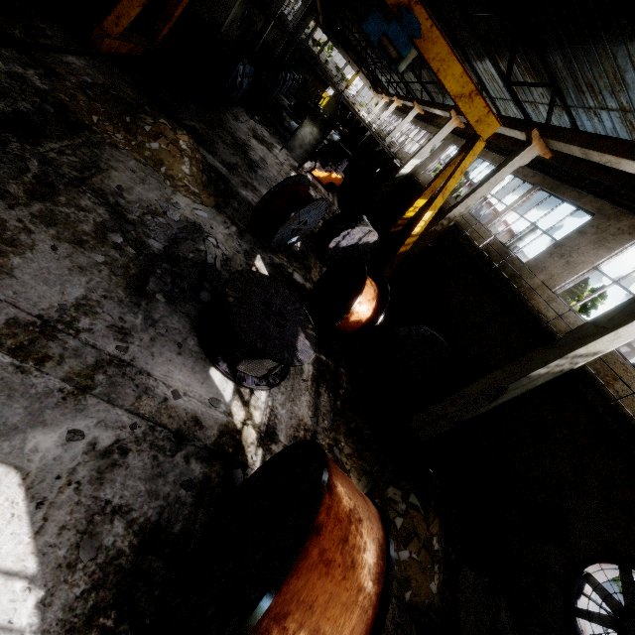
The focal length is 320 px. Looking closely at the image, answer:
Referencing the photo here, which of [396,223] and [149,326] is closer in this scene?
[149,326]

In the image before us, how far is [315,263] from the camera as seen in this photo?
11000 millimetres

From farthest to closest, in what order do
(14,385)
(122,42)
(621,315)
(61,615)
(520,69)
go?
(520,69)
(122,42)
(621,315)
(14,385)
(61,615)

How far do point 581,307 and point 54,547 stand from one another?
114ft

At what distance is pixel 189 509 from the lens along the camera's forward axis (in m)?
3.70

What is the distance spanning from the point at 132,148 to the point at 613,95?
13.7 m

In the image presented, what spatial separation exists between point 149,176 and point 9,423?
5934 mm

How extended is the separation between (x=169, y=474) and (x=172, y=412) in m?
0.79

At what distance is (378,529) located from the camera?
9.02 feet

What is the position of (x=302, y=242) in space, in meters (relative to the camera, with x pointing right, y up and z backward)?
(-0.55, 2.67, -11.32)

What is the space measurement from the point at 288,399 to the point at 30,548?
3816 millimetres

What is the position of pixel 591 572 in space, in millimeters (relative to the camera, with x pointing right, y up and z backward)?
(5539, -5158, -6410)

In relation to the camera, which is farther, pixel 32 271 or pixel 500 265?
pixel 500 265

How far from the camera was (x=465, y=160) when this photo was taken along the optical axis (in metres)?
10.9

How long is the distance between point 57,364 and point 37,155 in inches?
155

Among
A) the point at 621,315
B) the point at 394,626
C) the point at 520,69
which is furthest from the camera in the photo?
the point at 520,69

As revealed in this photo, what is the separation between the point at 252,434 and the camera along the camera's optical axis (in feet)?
16.2

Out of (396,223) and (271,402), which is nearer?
(271,402)

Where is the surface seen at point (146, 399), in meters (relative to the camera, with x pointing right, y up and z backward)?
(-2.22, -1.06, -4.11)

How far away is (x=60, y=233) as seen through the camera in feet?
15.4

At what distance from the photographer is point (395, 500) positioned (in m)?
5.66

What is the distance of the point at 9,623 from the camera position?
2.39 meters

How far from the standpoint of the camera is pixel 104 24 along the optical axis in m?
8.44
